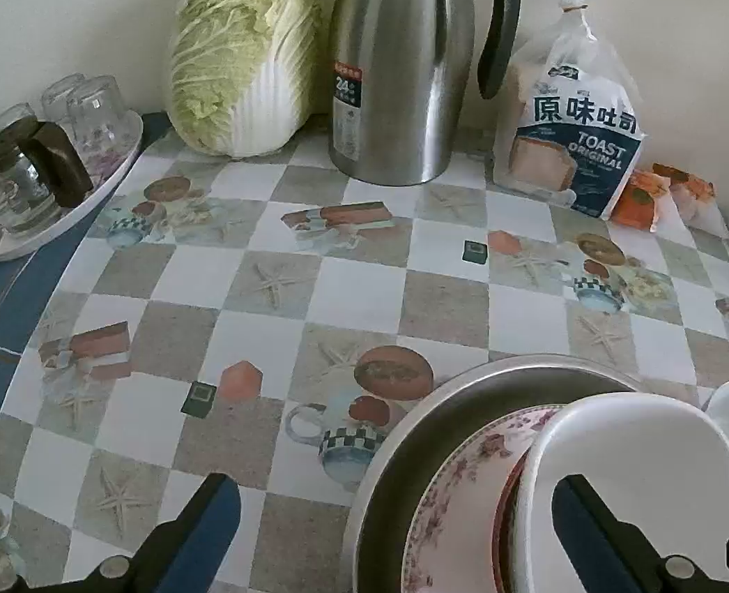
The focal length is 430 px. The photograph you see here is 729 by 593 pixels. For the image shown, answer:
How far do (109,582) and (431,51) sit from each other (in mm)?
375

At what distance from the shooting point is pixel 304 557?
213 millimetres

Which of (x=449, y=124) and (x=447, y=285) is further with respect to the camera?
(x=449, y=124)

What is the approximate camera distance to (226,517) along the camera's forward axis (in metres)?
0.099

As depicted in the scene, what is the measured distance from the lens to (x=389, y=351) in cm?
29.7

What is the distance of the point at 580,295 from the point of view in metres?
0.333

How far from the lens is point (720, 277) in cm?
36.6

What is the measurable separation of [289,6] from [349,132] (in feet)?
0.440

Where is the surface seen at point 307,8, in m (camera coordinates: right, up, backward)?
(-0.053, 0.253, -0.308)

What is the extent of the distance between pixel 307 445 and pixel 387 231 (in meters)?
0.194

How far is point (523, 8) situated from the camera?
1.142 ft

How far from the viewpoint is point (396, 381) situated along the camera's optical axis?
11.16 inches

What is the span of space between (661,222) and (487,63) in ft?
0.861

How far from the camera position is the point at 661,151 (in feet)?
1.399

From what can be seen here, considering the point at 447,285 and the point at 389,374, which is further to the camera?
the point at 447,285

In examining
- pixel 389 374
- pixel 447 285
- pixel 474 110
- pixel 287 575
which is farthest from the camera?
pixel 474 110

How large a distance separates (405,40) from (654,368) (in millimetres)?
336

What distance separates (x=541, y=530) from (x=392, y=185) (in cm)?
33.4

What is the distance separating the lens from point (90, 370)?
0.919ft

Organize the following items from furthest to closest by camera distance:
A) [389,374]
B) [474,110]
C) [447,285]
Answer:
1. [474,110]
2. [447,285]
3. [389,374]

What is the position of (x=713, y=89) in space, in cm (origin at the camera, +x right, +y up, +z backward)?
(39.9, 27.1, -33.7)

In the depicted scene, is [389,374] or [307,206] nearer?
[389,374]

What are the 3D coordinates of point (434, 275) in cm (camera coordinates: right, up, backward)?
(5.5, 1.7, -33.8)
